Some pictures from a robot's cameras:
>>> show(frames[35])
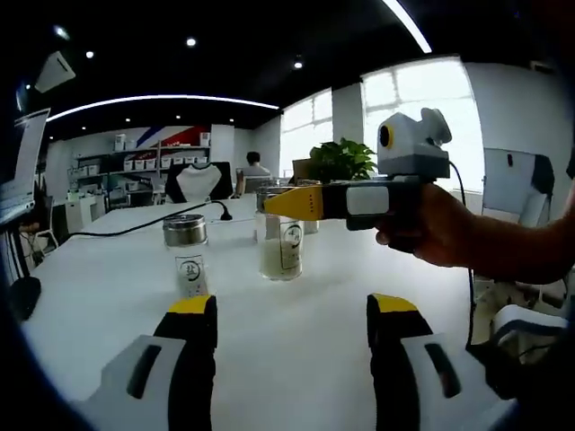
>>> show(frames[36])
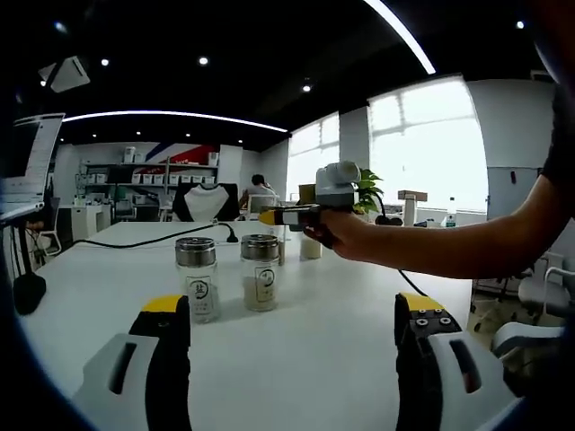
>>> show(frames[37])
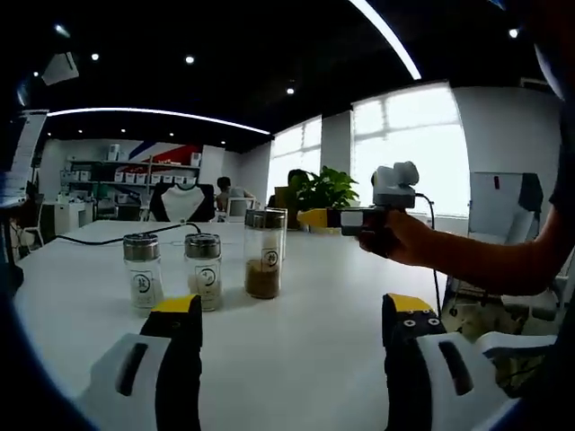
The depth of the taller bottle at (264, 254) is 23.7 centimetres.
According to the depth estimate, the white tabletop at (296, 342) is 15.2 centimetres from the camera.
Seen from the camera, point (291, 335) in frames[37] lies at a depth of 16.3 centimetres.
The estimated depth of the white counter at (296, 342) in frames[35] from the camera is 12.4 centimetres.
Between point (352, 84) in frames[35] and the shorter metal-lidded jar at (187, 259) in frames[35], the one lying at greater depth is point (352, 84) in frames[35].
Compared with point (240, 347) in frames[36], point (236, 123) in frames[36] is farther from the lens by 421.1 centimetres.
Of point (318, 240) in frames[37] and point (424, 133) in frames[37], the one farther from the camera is point (424, 133) in frames[37].
